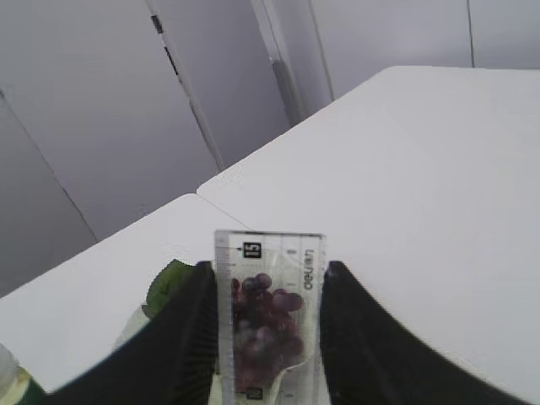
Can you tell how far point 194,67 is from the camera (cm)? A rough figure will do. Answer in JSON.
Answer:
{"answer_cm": 115}
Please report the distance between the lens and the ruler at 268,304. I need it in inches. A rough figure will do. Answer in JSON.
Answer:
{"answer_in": 5}
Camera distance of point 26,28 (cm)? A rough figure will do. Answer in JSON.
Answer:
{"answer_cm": 95}
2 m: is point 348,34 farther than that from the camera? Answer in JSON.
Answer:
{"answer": false}
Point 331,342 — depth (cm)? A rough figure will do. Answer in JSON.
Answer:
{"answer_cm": 10}
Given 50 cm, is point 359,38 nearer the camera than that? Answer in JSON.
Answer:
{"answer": false}
